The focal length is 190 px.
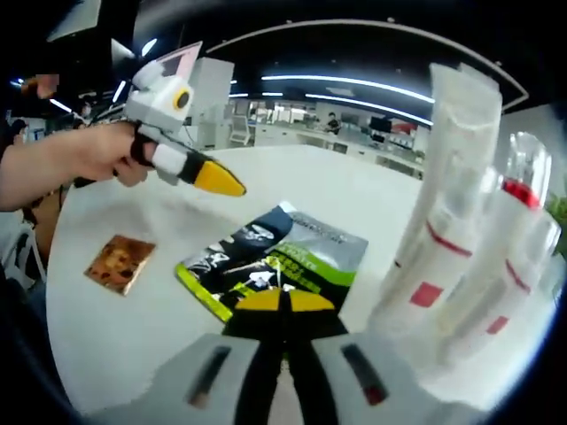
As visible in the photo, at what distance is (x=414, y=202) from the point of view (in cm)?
41.3

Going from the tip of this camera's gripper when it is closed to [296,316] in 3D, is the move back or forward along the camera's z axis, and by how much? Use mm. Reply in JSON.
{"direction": "back", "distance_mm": 47}

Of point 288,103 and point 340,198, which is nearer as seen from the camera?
point 340,198

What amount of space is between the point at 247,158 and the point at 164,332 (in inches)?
19.77

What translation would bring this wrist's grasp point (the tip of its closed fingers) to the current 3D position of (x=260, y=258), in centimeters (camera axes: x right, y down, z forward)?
(-3.0, -1.4, 3.0)

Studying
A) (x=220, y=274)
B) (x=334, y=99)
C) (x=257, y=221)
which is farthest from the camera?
(x=334, y=99)

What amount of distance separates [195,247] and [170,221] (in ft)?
0.200

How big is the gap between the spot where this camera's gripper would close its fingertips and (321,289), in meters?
0.024

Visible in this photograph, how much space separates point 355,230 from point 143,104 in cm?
30.3

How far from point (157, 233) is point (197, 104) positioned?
15.006 ft

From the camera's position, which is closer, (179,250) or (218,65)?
(179,250)

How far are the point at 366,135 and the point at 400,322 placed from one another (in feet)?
17.205

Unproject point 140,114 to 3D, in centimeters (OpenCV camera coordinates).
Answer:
(-15.0, -10.2, 13.4)

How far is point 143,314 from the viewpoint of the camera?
0.294 ft

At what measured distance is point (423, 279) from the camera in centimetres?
6.6

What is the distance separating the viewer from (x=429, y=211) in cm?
8.0

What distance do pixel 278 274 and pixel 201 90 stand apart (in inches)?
188.12

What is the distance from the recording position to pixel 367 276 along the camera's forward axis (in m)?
0.161

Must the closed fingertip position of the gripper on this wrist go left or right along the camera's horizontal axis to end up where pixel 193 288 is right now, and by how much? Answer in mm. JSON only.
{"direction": "left", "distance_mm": 78}

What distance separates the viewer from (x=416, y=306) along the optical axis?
69 mm

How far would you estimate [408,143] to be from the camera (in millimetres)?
4057

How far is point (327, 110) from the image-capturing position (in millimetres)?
4518

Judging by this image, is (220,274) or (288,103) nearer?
(220,274)

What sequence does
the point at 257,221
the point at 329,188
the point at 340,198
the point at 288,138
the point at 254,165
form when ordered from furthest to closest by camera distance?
the point at 288,138 > the point at 254,165 > the point at 329,188 > the point at 340,198 > the point at 257,221

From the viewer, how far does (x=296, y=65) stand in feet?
12.061

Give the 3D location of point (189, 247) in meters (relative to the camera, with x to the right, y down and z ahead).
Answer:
(-0.092, 0.036, 0.165)

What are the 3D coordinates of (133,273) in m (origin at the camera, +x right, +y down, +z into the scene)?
(-0.127, 0.053, 0.114)
